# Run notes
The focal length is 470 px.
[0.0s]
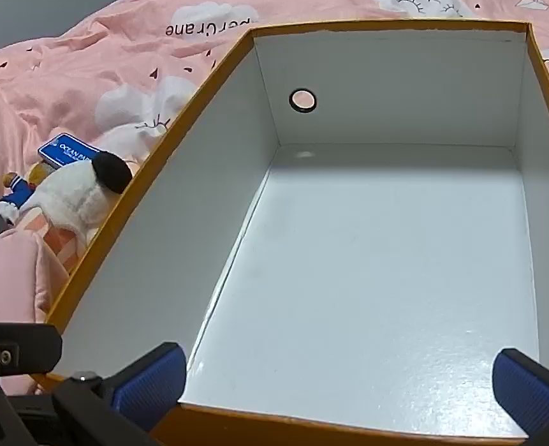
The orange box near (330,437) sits 5 inches from the camera.
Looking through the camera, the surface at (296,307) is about 12 inches away.
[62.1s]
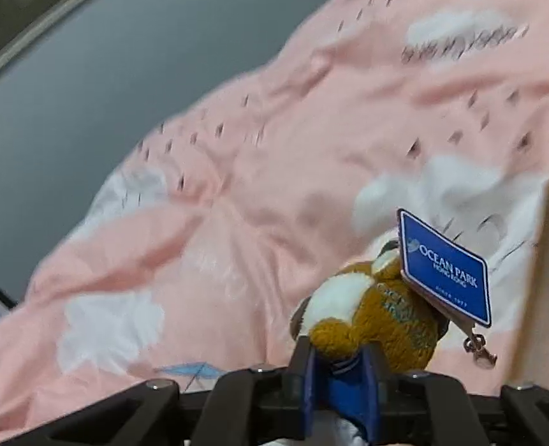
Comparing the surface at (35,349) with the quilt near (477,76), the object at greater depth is the quilt near (477,76).
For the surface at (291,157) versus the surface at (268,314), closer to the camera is the surface at (268,314).
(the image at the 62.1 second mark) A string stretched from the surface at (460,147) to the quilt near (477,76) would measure 5 inches.
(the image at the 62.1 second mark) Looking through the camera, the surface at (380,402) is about 4 inches away.
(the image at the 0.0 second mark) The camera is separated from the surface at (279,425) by 5 inches.
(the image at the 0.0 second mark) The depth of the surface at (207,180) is 12 inches.
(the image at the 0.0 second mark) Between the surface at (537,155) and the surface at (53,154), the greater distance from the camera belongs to the surface at (53,154).
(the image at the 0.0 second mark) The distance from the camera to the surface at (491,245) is 11 inches.
